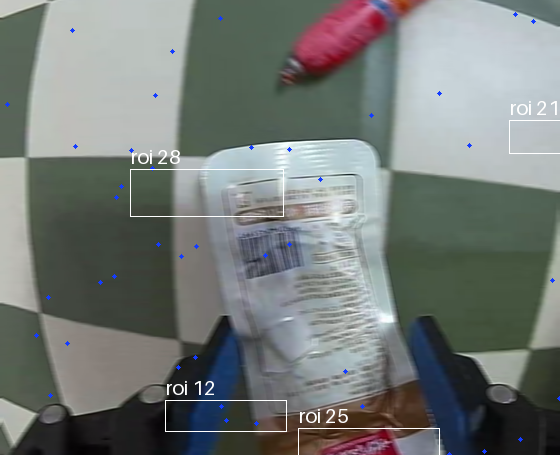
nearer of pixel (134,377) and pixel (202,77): Pixel (202,77)
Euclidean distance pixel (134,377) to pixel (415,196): 0.161 m
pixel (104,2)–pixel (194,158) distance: 0.088 m
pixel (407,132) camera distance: 0.132 m
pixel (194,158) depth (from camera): 0.141 m
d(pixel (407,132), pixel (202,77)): 0.083 m
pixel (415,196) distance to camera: 0.137 m
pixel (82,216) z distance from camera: 0.151 m
